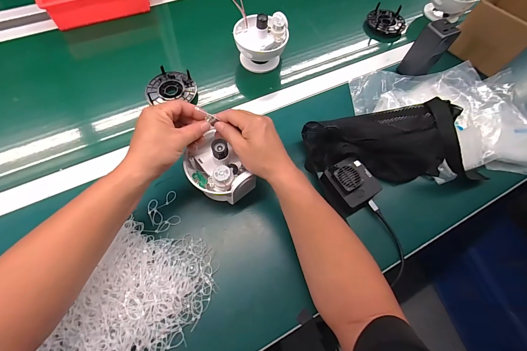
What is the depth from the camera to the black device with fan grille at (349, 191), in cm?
47.3
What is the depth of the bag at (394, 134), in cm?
48.8
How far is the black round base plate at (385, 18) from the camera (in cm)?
71.3
